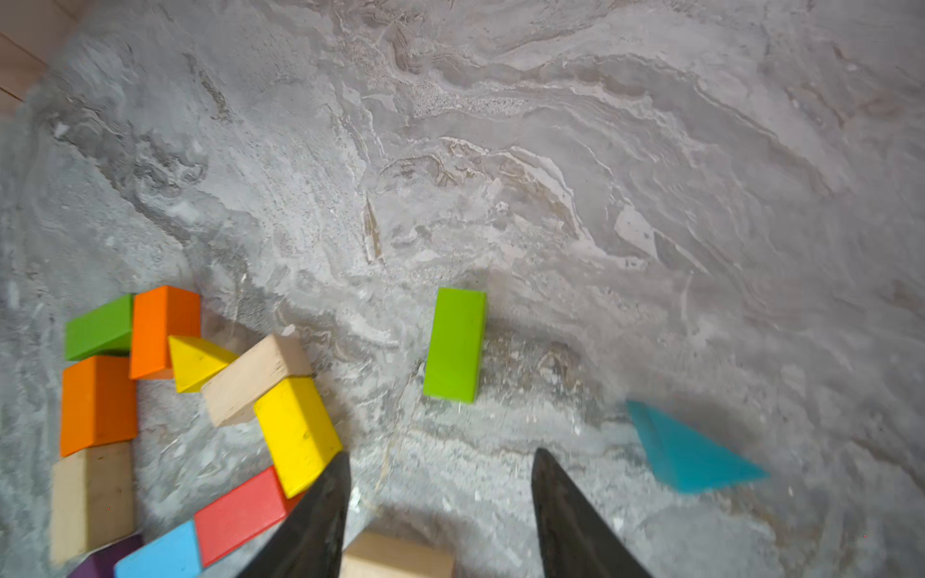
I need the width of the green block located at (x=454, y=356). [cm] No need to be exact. 3 cm.
